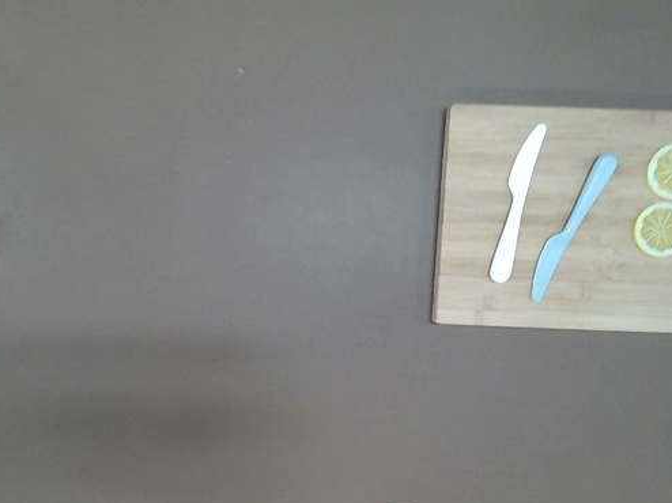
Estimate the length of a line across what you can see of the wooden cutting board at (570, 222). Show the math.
Actual size ≈ 24.0 cm
Endpoints: (567, 328), (574, 108)
Apparent size = √((574 − 567)² + (328 − 108)²) = 220 px
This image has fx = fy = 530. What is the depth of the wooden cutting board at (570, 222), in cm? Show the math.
Depth = focal length × actual size ÷ apparent size = 530 × 24.0 ÷ 220 = 57.8 cm
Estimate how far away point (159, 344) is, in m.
0.609
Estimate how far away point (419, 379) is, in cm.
61.0
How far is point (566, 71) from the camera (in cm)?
57.2
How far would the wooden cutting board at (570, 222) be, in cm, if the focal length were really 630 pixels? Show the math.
Depth = focal length × actual size ÷ apparent size = 630 × 24.0 ÷ 220 = 68.7 cm
